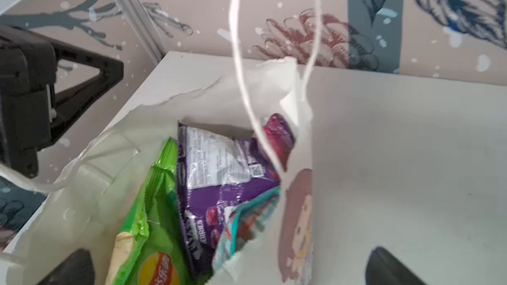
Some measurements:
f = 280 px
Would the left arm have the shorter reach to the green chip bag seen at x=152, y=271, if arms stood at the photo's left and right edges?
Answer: yes
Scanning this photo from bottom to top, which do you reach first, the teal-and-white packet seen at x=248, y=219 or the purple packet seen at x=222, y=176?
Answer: the teal-and-white packet
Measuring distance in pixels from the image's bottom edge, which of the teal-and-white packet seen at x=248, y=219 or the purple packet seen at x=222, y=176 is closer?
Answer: the teal-and-white packet
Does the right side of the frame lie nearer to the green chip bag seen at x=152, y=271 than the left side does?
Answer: no
